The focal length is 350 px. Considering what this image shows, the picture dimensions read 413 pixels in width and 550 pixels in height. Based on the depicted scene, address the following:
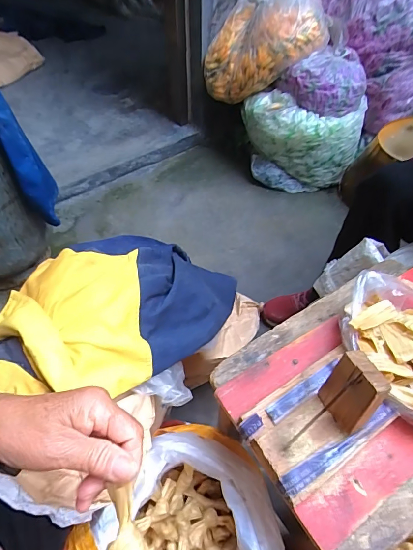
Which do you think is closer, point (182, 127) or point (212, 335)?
point (212, 335)

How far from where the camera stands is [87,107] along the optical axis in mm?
1573

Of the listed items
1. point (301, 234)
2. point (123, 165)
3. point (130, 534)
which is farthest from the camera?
point (123, 165)

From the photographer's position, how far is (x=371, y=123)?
134.5 centimetres

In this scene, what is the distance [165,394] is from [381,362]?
270mm

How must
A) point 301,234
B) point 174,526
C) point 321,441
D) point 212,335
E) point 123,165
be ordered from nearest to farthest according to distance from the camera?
1. point 321,441
2. point 174,526
3. point 212,335
4. point 301,234
5. point 123,165

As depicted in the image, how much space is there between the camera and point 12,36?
1752 millimetres

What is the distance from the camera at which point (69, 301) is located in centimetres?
46.2

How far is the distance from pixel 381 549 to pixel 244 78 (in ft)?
4.167

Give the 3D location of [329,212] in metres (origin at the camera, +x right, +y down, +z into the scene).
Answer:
(0.435, -0.221, 1.254)

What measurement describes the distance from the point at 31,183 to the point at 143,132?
75.3 cm

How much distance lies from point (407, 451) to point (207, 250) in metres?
0.830

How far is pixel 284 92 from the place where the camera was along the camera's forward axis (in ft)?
3.809

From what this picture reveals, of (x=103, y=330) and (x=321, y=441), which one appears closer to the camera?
(x=321, y=441)

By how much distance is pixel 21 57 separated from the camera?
173.4 centimetres

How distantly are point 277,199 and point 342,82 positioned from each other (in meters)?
0.412

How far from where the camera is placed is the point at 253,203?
127.8 centimetres

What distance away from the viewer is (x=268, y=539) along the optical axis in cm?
43.3

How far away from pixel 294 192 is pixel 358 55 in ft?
1.599

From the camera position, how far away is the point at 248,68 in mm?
1175

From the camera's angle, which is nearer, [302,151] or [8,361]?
[8,361]

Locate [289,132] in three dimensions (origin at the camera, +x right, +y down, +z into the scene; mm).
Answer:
(277, -475, 1176)

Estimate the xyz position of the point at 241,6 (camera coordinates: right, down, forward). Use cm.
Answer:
(11.9, -92.7, 121.8)
